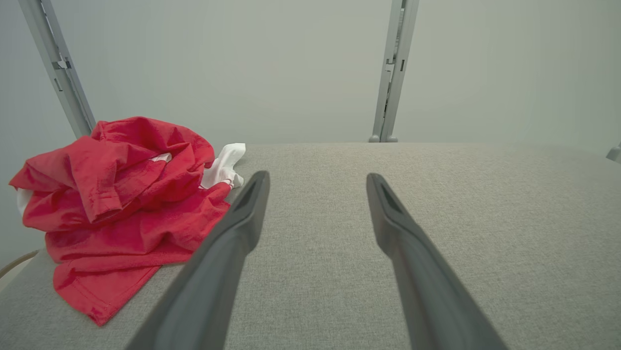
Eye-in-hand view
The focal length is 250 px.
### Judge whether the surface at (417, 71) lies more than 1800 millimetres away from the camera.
no

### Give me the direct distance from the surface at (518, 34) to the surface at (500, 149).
roughly 495 millimetres

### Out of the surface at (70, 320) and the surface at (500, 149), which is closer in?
the surface at (70, 320)

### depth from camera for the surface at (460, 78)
roughly 789 millimetres

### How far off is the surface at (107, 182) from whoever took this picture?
roughly 198 millimetres

